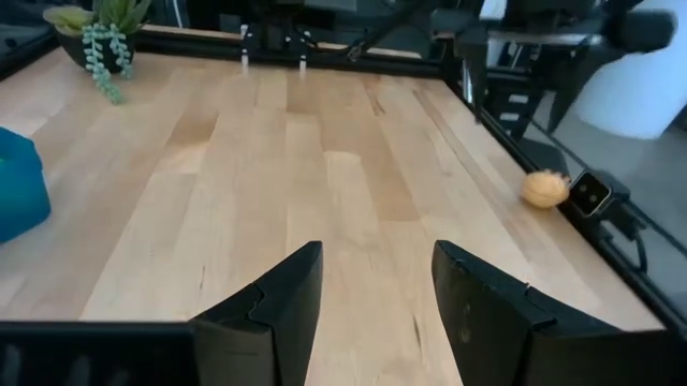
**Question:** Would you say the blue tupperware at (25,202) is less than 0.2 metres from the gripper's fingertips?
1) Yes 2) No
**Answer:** 2)

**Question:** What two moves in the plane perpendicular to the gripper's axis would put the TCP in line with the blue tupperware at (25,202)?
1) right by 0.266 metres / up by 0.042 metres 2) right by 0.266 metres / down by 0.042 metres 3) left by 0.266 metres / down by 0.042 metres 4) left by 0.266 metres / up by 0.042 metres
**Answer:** 3)

